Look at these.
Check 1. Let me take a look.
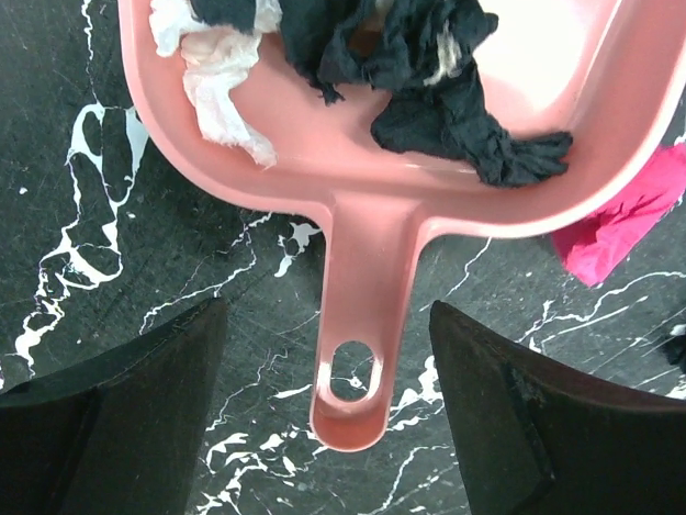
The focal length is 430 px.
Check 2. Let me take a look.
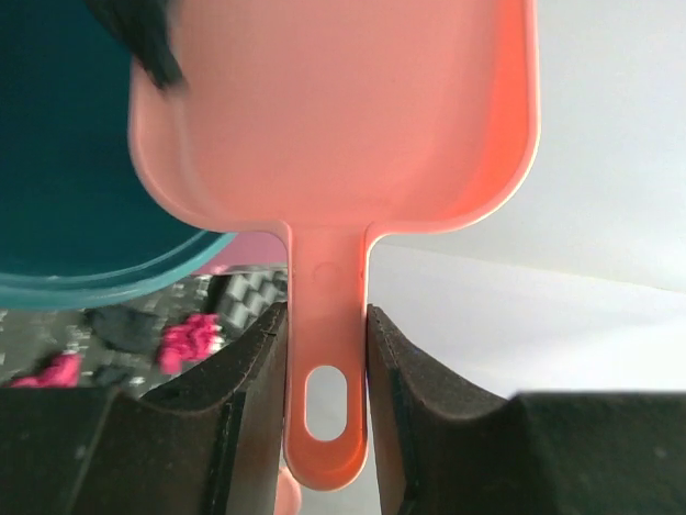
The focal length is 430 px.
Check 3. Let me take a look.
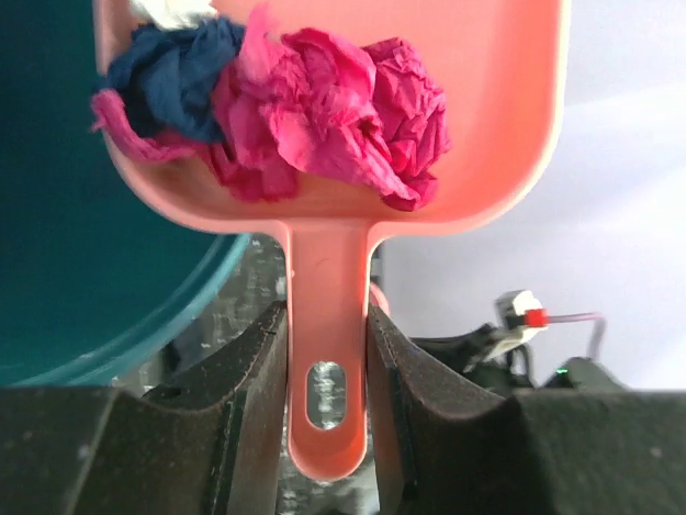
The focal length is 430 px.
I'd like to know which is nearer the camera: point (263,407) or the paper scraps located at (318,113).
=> Point (263,407).
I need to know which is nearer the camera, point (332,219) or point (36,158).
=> Point (332,219).
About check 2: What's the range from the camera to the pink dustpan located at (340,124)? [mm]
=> About 160 mm.
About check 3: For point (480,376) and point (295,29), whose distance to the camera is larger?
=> Point (480,376).
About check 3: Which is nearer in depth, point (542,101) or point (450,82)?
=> Point (542,101).
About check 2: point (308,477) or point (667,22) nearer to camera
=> Point (308,477).
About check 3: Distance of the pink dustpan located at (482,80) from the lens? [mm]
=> About 146 mm.
